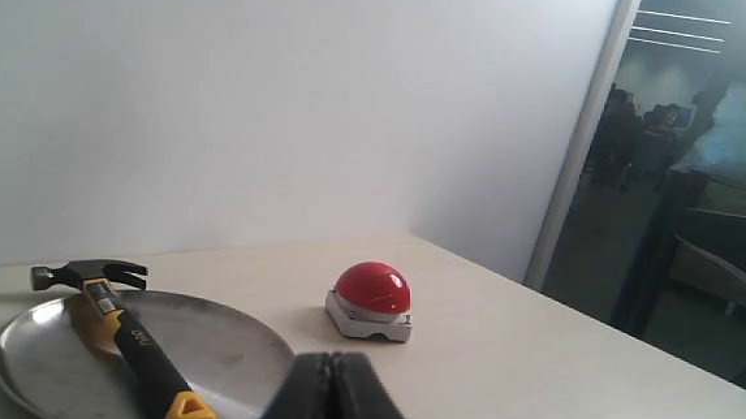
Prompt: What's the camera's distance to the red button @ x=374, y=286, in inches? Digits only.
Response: 27.8

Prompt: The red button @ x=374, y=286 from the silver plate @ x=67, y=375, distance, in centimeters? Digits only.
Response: 32.4

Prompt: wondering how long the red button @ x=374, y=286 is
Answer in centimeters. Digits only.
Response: 8.2

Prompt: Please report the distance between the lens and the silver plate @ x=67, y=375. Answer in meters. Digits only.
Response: 0.530

